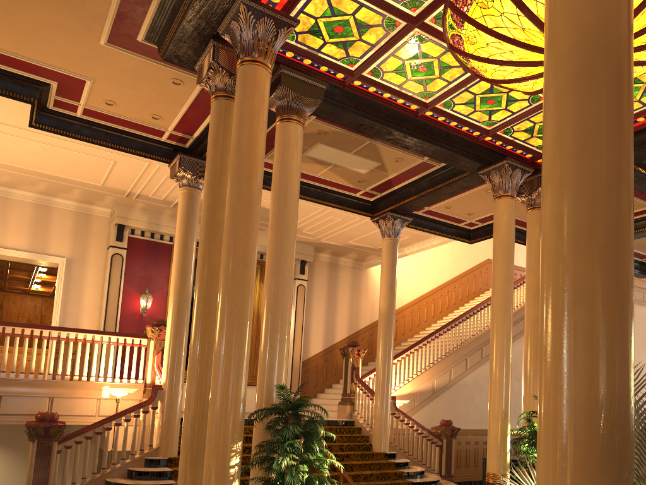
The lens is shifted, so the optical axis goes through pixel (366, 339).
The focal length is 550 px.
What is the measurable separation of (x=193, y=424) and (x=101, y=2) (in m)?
4.77

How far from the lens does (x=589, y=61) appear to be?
2136mm

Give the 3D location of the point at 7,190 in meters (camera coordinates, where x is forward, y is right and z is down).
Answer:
(12.14, -7.98, -3.31)

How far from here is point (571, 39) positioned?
219 centimetres

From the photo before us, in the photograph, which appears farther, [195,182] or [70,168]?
[70,168]

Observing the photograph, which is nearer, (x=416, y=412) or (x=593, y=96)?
(x=593, y=96)

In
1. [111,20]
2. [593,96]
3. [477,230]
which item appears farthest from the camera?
[477,230]

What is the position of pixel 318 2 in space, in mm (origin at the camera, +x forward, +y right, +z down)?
(5907, -567, -3631)

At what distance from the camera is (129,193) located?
1217 cm

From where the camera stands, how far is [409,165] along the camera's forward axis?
990 centimetres

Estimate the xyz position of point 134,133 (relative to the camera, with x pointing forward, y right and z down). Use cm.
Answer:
(905, -388, -341)

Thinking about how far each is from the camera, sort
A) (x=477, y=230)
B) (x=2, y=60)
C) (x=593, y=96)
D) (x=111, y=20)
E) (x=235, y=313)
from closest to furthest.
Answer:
(x=593, y=96), (x=235, y=313), (x=111, y=20), (x=2, y=60), (x=477, y=230)

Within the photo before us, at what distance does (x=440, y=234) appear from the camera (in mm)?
12977

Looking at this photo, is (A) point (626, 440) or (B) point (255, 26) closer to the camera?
(A) point (626, 440)

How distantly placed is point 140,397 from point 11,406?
76.6 inches

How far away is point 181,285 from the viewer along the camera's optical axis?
9.04 meters

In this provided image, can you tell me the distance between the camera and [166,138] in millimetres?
9214

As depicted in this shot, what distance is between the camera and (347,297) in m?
17.0

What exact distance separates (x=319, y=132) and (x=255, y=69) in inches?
129

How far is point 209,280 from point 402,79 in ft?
12.2

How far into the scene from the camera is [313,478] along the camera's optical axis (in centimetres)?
566

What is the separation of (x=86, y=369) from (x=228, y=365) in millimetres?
5389

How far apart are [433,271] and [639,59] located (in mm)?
13226
